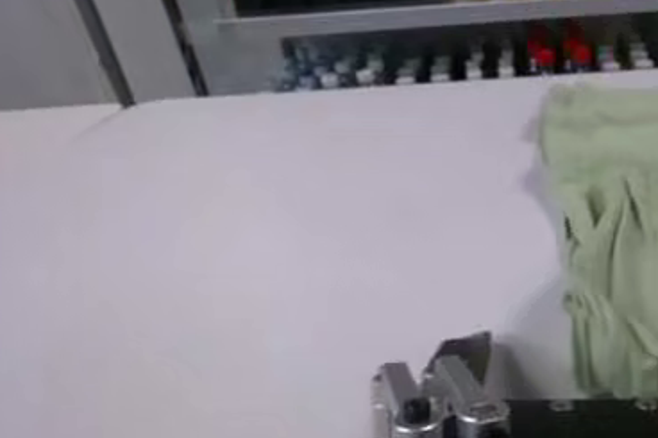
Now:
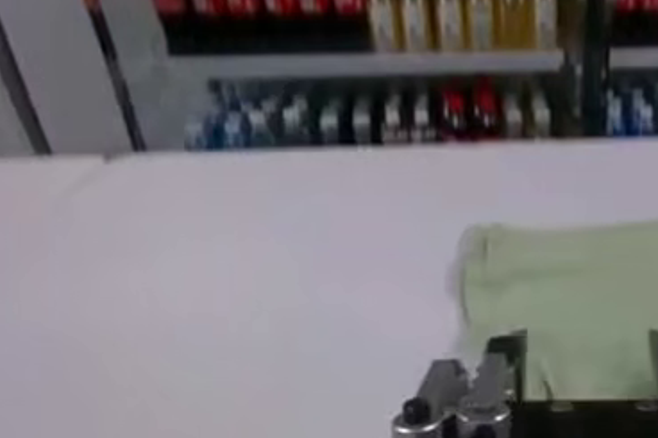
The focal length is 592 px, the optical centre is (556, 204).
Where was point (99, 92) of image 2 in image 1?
[182, 66]
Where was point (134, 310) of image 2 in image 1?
[92, 302]
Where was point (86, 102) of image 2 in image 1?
[172, 78]
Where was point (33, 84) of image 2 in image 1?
[124, 62]
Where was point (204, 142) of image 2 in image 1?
hidden
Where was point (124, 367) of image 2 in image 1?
[43, 400]
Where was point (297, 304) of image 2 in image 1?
[326, 296]
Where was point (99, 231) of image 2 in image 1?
[84, 191]
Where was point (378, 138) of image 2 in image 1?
hidden
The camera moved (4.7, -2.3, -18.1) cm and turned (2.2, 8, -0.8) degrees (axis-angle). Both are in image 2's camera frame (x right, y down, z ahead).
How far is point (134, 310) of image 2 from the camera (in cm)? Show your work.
Same point in image 1: (92, 302)
Lens distortion: small
With the camera's turn undone = (92, 302) rotated by (-2.2, -8, 0.8) degrees = (-65, 332)
Disparity in x = -65 - 134 = -199 px
Pixels from centre = -65 - 556 = -621 px
Depth = (focal length × move right - pixels from centre × move ahead) / disparity = (592 × 4.7 - (-621) × (-18.1)) / (-199) = (2782.4 - 11240.1) / (-199) = -8457.7 / (-199) = 42.5 cm
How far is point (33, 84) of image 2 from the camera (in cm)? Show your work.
Same point in image 1: (124, 62)
Lens distortion: too large to triangulate
Estimated depth ≈ 172.5 cm
